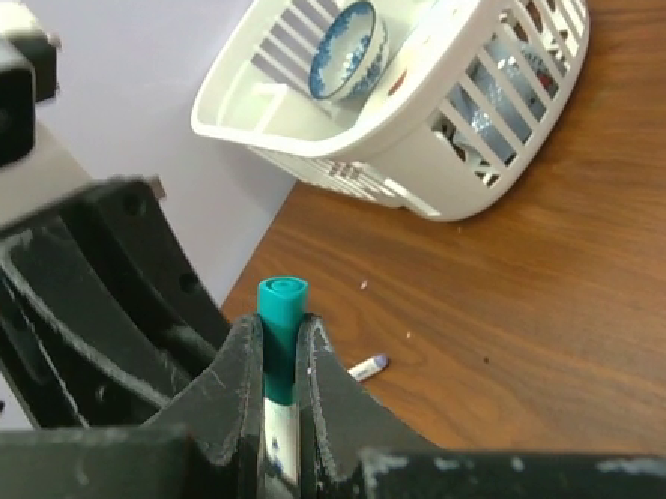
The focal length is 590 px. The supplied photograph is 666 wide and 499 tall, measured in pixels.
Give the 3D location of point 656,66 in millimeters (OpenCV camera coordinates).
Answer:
(248, -140, 474)

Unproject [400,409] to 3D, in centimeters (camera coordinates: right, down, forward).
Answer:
(5.4, 13.0, 48.2)

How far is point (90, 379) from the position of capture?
0.18 metres

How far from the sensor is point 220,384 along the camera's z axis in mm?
98

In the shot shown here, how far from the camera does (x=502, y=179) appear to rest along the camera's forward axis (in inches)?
19.18

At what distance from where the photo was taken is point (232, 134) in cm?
56.9

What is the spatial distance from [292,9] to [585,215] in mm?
455

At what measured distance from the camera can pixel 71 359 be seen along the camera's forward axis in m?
0.18

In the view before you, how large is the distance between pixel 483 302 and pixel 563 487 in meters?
0.46

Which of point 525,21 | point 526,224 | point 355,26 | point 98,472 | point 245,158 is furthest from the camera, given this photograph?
point 245,158

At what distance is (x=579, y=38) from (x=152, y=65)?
453mm

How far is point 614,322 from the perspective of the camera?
1.308ft

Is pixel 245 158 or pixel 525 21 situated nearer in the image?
pixel 525 21

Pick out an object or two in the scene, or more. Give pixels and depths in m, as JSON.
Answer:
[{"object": "teal-green pen cap", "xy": [281, 317], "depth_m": 0.138}, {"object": "white slatted basket", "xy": [441, 176], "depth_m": 0.465}, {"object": "purple-tipped pen", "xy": [366, 368], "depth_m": 0.516}]

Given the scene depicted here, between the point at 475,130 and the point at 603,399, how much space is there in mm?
212

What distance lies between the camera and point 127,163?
0.69m

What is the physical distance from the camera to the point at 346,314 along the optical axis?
22.86 inches

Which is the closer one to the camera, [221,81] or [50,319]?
[50,319]
